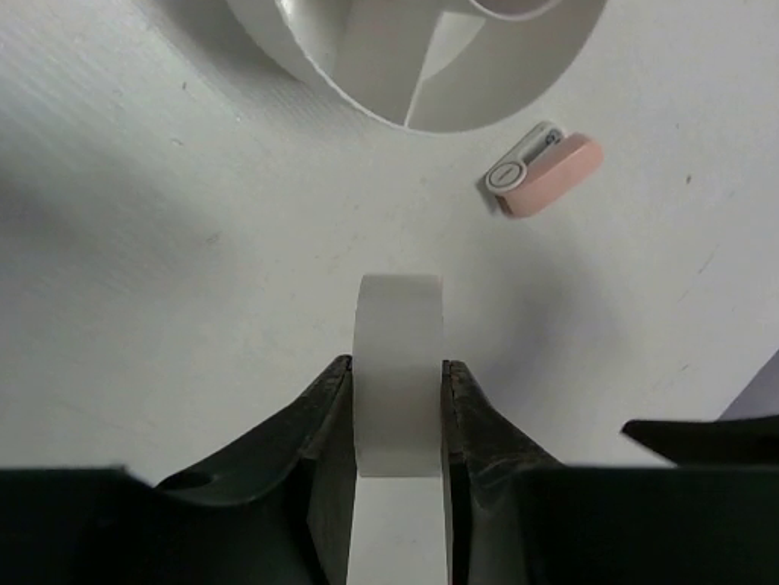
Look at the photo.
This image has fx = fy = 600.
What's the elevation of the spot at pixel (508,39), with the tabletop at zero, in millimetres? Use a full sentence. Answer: Relative to the tabletop, the height of the spot at pixel (508,39) is 57 mm.
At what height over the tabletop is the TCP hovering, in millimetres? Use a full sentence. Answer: The tool tip's height over the tabletop is 178 mm.
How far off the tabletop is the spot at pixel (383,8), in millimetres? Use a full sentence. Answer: The spot at pixel (383,8) is 58 mm above the tabletop.
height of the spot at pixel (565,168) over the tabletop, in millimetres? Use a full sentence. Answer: Measured up from the tabletop, the spot at pixel (565,168) is at 37 mm.
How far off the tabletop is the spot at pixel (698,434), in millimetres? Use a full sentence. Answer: Relative to the tabletop, the height of the spot at pixel (698,434) is 160 mm.
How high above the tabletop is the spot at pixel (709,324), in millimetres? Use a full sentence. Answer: The spot at pixel (709,324) is 0 mm above the tabletop.
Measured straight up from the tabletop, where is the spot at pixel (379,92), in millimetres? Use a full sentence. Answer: The spot at pixel (379,92) is 77 mm above the tabletop.
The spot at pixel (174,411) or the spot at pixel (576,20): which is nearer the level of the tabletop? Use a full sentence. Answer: The one that's lower is the spot at pixel (174,411).
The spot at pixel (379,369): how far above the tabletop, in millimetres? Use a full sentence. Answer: The spot at pixel (379,369) is 188 mm above the tabletop.
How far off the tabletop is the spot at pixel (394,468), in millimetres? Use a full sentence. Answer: Measured up from the tabletop, the spot at pixel (394,468) is at 196 mm.
